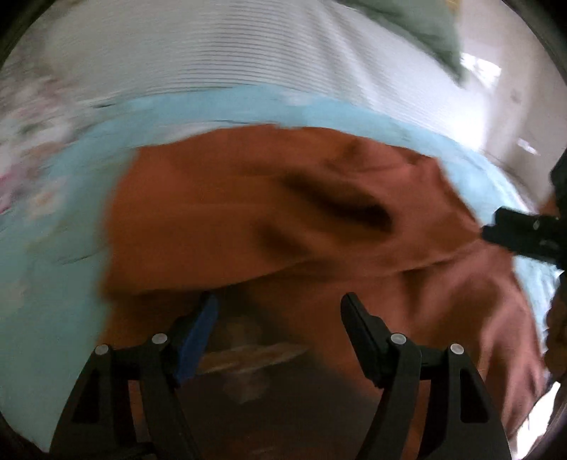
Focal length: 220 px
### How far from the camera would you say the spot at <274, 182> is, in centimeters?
24

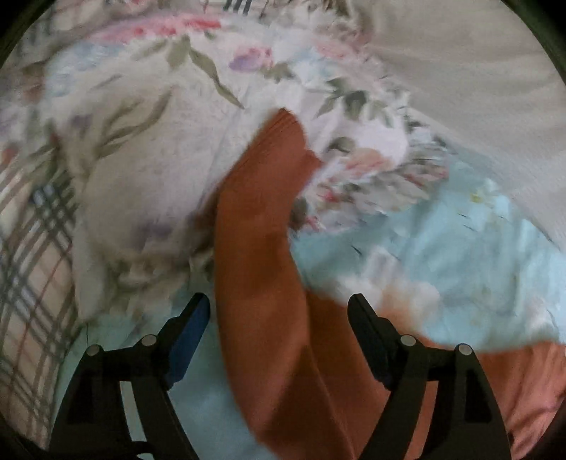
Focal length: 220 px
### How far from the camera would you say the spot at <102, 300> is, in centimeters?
14

